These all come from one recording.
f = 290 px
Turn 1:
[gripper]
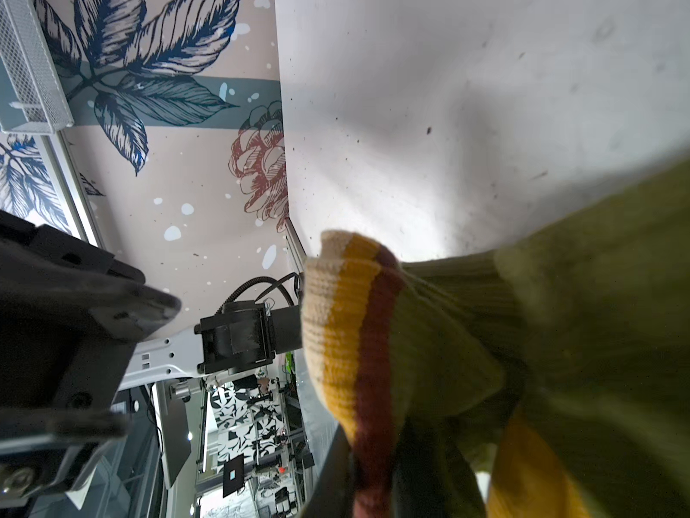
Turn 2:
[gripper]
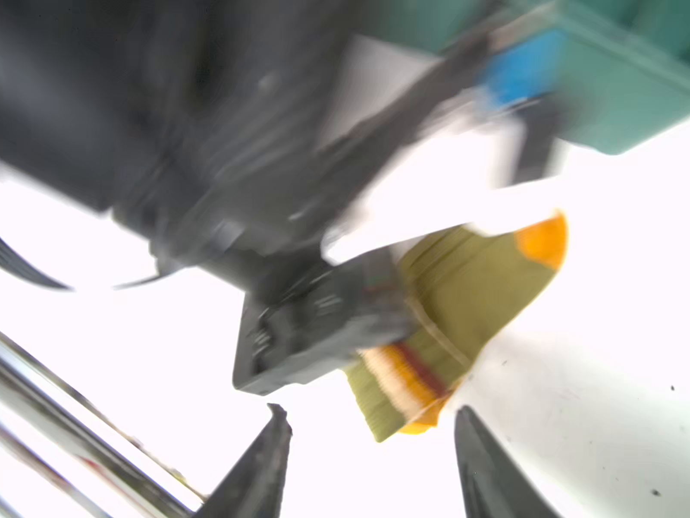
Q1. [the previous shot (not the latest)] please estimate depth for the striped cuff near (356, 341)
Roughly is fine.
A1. 7 centimetres

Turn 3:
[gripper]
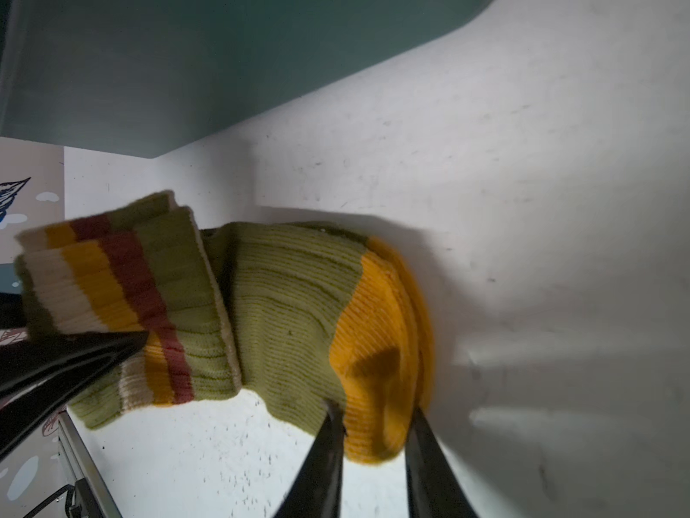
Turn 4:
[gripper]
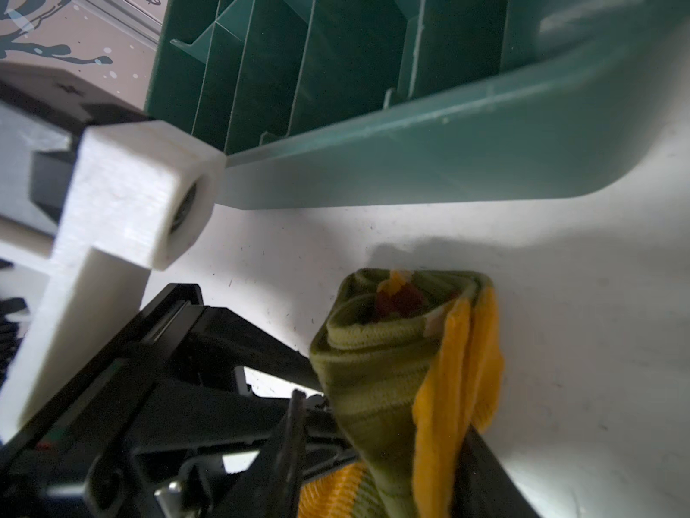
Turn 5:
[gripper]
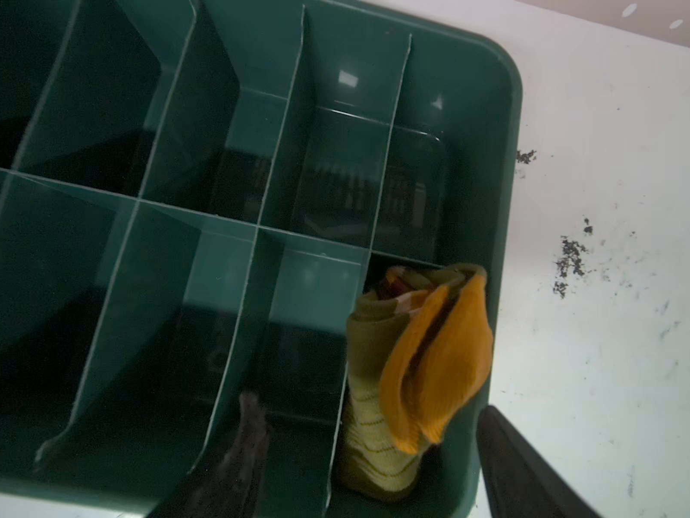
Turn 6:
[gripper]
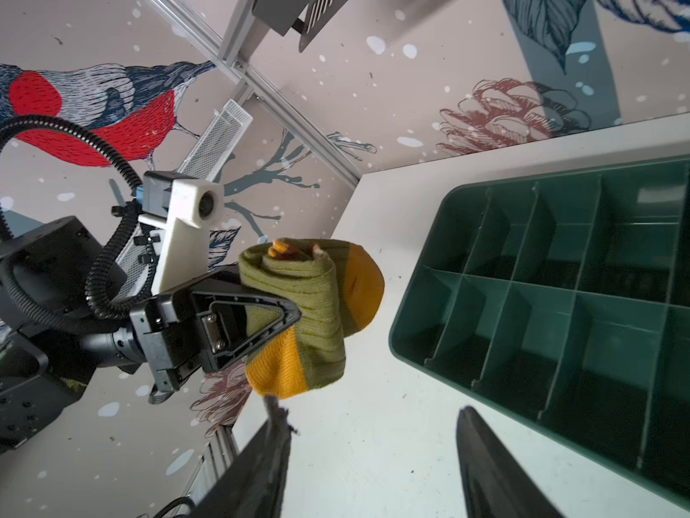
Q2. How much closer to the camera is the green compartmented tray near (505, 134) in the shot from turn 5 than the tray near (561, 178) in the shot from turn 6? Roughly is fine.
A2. 16 centimetres

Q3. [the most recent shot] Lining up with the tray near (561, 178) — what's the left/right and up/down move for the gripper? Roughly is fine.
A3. 21 centimetres right, then 2 centimetres up

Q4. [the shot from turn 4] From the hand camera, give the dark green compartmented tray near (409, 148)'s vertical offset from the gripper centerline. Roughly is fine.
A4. 8 centimetres up

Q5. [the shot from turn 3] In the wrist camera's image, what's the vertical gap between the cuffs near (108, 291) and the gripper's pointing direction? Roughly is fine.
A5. 3 centimetres up

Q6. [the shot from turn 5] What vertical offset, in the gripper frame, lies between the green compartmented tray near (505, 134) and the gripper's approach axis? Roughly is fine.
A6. 7 centimetres up

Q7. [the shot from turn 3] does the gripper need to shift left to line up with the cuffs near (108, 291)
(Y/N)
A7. Y

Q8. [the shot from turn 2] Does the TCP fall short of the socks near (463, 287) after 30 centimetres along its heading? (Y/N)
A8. N

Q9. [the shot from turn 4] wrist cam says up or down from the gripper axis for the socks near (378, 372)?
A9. up

